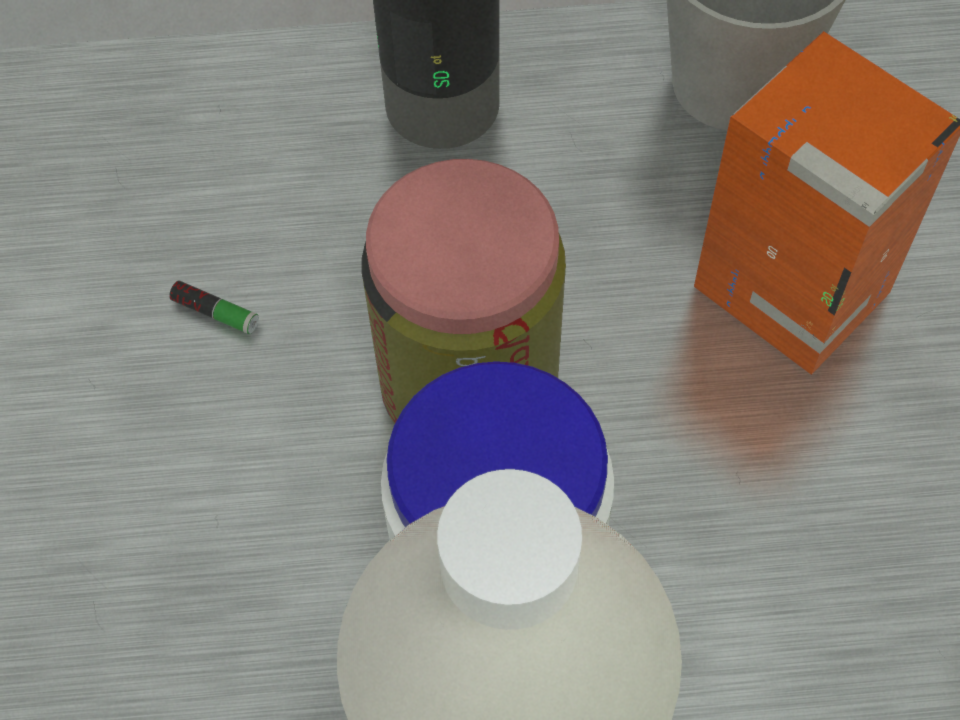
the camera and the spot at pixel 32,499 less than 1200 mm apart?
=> Yes
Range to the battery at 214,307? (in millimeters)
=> Its depth is about 677 mm.
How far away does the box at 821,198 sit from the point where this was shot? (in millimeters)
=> I'd estimate 569 mm.
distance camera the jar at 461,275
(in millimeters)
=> Looks like 548 mm.
